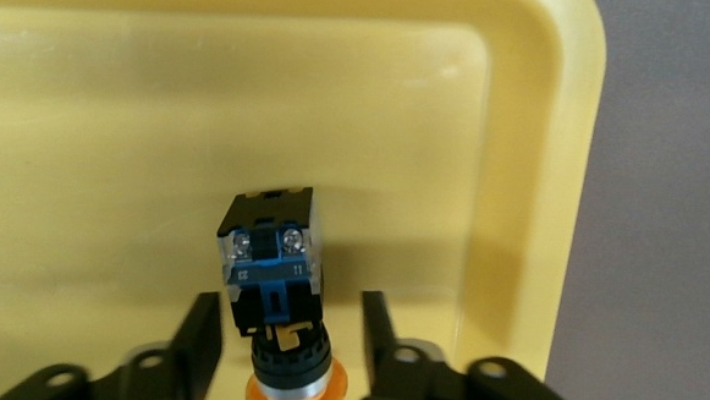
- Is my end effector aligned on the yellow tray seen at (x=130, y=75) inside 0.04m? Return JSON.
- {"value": false}
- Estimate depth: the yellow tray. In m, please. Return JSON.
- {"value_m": 0.165}
